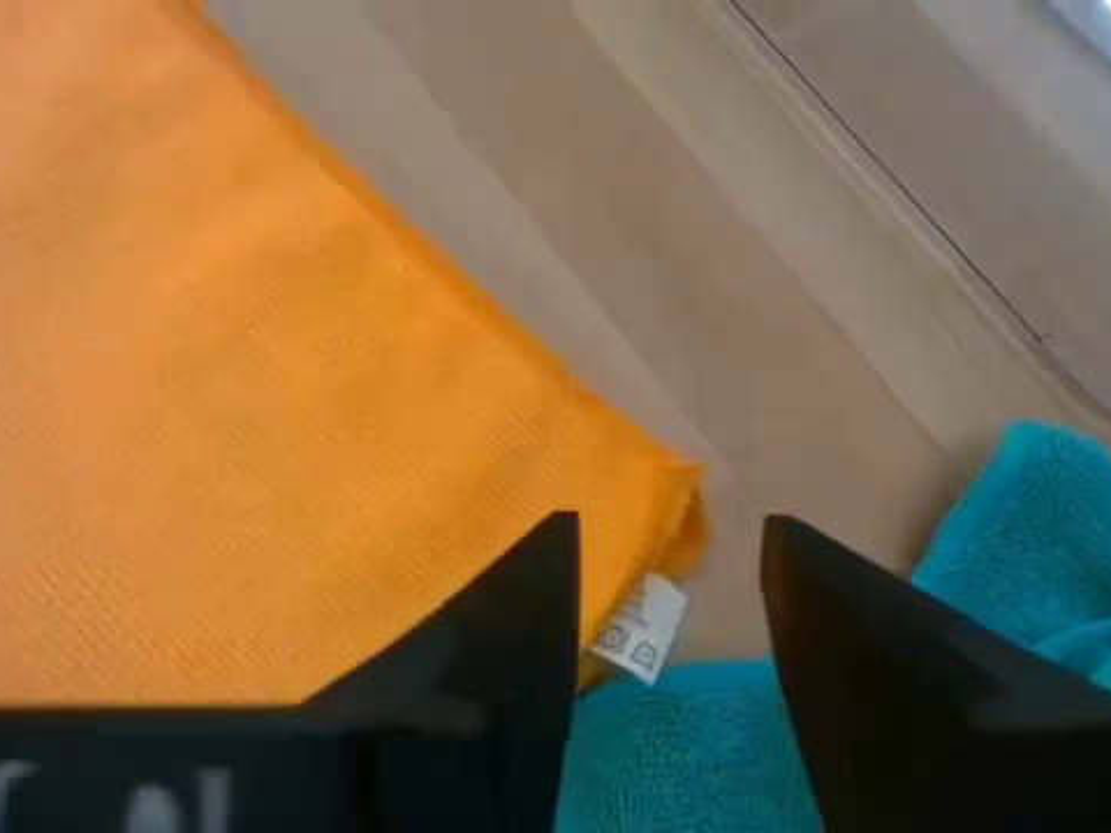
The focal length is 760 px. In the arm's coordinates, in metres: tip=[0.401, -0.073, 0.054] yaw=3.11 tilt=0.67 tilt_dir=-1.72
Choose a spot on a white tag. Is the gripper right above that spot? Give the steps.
White tag: pixel (639, 625)
Going straight down, the gripper lands at: (640, 583)
Error right in the image ≈ 0.000 m
Error up in the image ≈ -0.010 m
Image right, in the arm's axes = (cos(yaw), sin(yaw)) = (cos(3.11), sin(3.11)) = (-1.000, 0.032)
Image up, in the arm's axes = (-sin(yaw), cos(yaw)) = (-0.032, -1.000)
Move = error right × image right + error up × image up = 0.000 × (-1.000, 0.032) + (-0.010) × (-0.032, -1.000) = (0.000, 0.010) m
Target = tip + move = (0.401, -0.073) + (0.000, 0.010) = (0.401, -0.063) m
Length of the move = √(0.000² + 0.010²) = 0.010 m
Lined up (within 0.02 m)? 0.010 < 0.02, so yes
